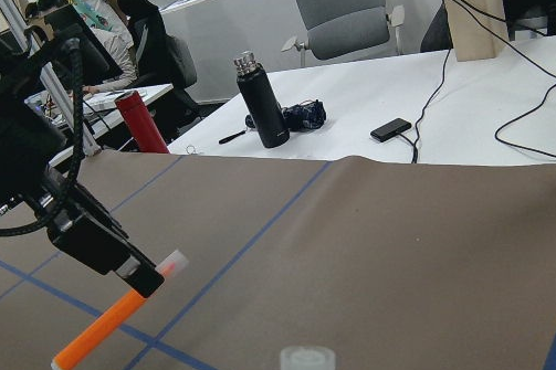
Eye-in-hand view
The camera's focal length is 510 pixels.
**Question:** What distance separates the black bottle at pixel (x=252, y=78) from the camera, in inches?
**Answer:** It's 42.4 inches away.

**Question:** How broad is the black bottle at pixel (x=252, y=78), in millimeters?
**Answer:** roughly 61 millimeters

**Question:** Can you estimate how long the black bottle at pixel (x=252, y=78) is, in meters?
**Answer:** Looks like 0.206 meters.

